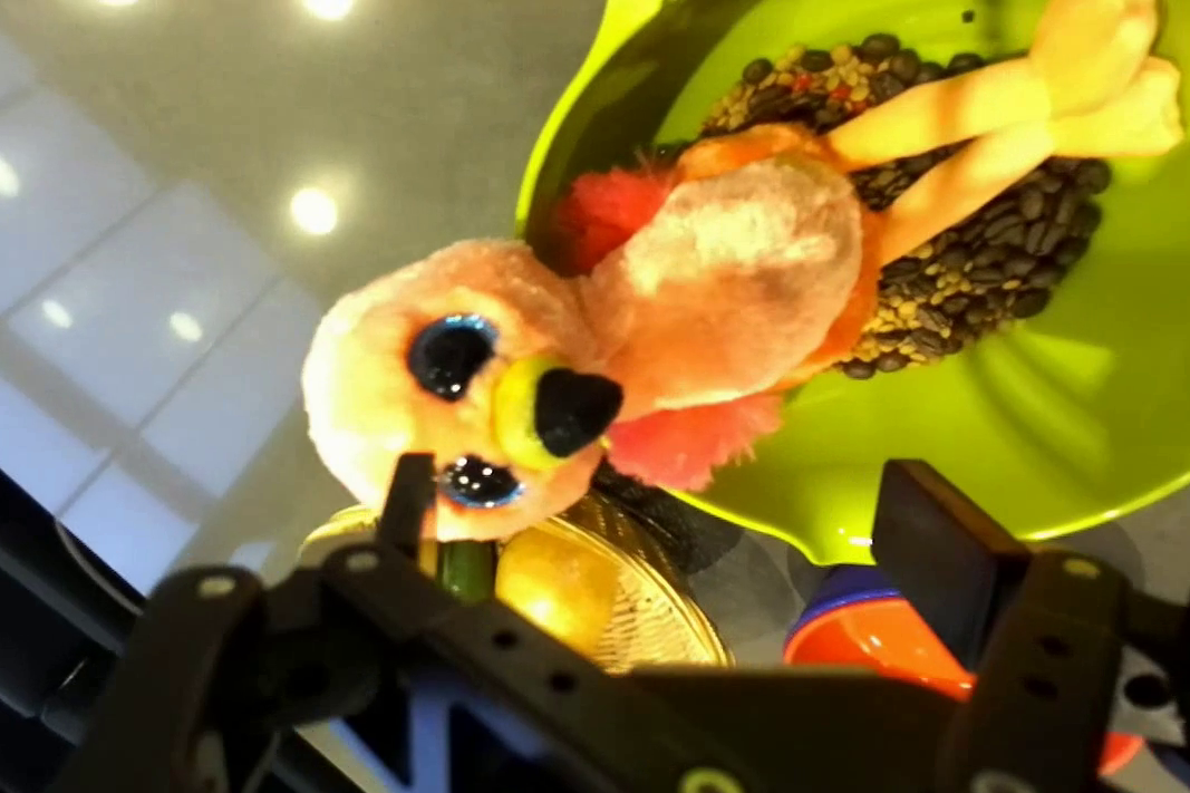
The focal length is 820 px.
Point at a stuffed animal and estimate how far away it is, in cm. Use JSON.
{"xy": [491, 360], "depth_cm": 17.9}
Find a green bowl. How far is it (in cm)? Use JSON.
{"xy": [1061, 422], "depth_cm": 24.7}
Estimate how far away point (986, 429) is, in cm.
26.6
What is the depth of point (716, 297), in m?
0.199
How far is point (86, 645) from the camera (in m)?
2.123
